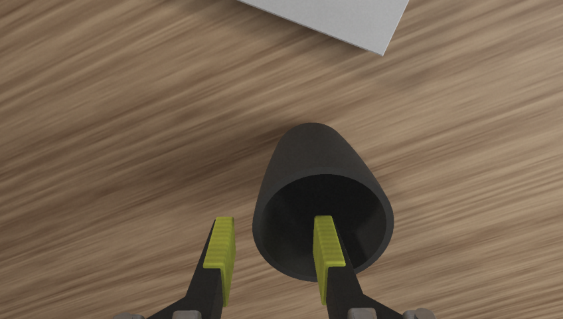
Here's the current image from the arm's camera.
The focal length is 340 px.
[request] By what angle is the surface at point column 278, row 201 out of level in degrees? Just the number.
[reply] 83
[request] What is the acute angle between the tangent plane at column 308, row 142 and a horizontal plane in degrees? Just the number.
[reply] 84
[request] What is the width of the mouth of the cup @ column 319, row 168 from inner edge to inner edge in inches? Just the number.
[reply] 1.7
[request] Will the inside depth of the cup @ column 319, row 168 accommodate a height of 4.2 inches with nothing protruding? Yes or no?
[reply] No
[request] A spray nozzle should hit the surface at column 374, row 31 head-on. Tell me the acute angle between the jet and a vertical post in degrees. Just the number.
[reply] 0
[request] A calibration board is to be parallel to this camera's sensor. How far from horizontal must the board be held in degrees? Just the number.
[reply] 26
